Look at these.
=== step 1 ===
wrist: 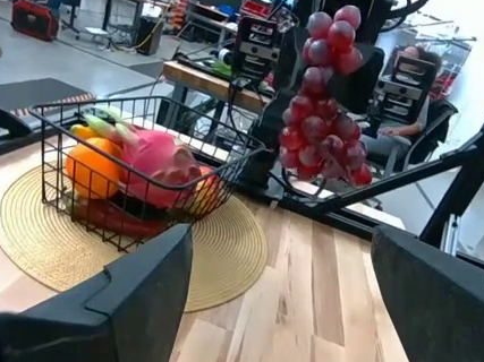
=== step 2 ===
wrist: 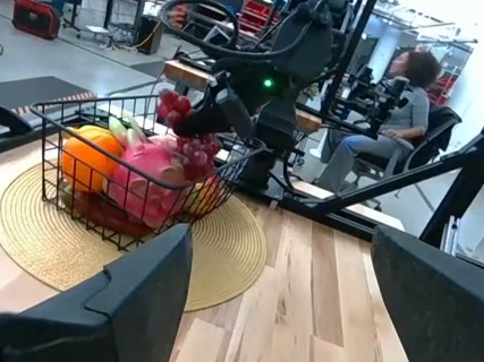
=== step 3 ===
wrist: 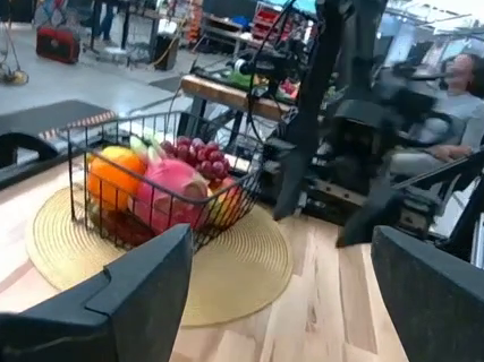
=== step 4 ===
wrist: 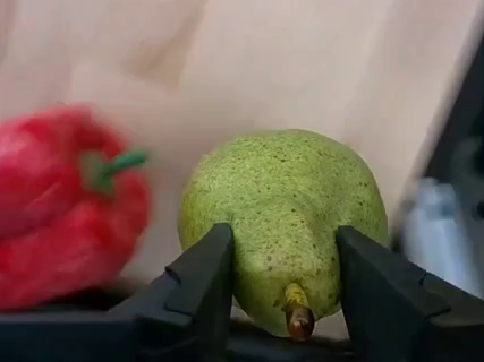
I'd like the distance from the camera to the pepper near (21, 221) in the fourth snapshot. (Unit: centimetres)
The camera is 12.0cm from the pepper near (21, 221) in the fourth snapshot.
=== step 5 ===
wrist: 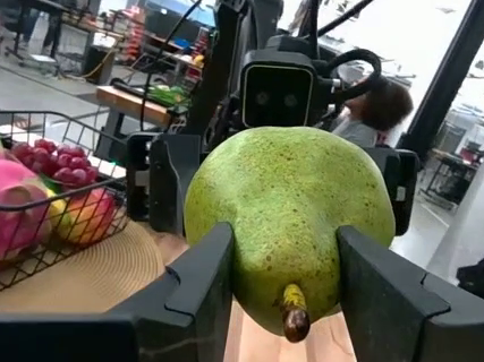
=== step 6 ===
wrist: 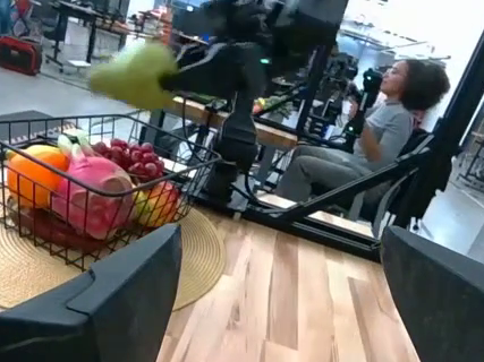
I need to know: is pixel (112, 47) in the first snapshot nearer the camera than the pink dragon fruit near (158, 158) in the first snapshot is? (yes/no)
No.
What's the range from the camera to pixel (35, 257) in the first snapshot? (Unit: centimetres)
Estimated at 40.2cm.
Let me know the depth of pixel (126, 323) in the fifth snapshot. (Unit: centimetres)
It's 3.6cm away.
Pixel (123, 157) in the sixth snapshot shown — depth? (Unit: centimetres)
Estimated at 56.0cm.
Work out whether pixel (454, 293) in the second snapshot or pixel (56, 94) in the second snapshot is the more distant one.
The more distant is pixel (56, 94) in the second snapshot.
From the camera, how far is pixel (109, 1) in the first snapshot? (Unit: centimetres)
Depth: 515.9cm.
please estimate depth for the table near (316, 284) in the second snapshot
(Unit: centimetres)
52.5cm or so.
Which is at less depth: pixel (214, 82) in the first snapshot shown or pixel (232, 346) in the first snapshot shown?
That would be pixel (232, 346) in the first snapshot shown.
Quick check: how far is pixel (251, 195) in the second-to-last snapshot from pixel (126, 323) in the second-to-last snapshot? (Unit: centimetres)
My estimate is 7.7cm.
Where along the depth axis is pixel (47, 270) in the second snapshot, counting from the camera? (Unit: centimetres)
Around 38.9cm.
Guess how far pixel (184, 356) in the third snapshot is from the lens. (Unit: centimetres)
Somewhere near 35.6cm.
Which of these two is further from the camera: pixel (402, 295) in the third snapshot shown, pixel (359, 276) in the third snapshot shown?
Pixel (359, 276) in the third snapshot shown is the farther one.
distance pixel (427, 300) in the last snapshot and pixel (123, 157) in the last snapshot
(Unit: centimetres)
53.1cm
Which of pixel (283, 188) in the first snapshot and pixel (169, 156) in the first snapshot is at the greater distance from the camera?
Pixel (283, 188) in the first snapshot sits farther back.
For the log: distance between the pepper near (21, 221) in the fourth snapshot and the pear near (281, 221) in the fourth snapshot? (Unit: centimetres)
The distance is about 8.4cm.
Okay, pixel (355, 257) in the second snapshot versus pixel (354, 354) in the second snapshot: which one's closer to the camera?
Pixel (354, 354) in the second snapshot is closest.
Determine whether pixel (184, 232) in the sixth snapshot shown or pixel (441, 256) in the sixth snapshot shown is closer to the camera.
I'd say pixel (441, 256) in the sixth snapshot shown.
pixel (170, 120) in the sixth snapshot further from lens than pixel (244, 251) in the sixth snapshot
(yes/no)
Yes.
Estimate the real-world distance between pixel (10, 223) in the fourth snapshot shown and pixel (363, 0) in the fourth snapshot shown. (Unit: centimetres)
Close to 18.1cm.
